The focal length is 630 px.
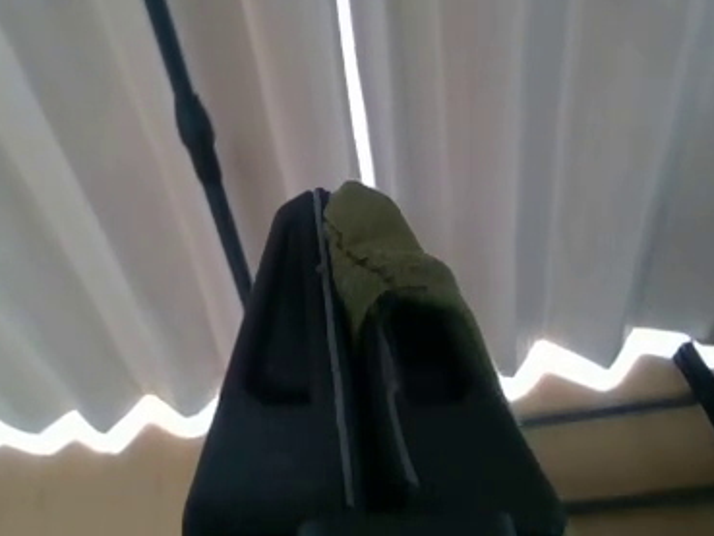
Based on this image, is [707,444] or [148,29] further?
[707,444]

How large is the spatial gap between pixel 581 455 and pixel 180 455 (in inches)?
30.14

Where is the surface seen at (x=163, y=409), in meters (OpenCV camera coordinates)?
(-0.408, 0.297, 1.310)

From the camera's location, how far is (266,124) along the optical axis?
87.0 centimetres

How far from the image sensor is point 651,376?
4.208ft

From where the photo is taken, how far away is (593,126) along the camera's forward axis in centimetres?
92.0

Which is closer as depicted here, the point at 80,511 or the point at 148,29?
the point at 148,29

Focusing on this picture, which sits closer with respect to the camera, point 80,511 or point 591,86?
point 591,86

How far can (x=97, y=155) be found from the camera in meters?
0.81

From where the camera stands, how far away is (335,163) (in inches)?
34.25

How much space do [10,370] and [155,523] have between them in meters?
0.40

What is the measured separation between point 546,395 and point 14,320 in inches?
39.12

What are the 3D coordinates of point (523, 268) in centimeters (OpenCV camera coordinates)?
(26.9, -0.2, 107.1)

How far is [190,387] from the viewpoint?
123.7cm

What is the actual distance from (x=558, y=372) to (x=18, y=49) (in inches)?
43.35

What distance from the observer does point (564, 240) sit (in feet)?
3.60

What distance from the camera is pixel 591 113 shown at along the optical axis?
0.91 meters

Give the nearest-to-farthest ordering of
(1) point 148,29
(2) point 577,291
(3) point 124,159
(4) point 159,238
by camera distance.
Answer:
1. (1) point 148,29
2. (3) point 124,159
3. (4) point 159,238
4. (2) point 577,291

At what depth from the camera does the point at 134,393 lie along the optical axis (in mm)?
1289

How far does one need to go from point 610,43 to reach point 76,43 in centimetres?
66.0

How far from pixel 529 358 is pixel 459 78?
669 mm

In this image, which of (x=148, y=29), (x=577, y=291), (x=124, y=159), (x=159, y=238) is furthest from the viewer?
(x=577, y=291)

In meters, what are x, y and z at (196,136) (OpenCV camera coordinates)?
(-0.153, -0.126, 0.588)
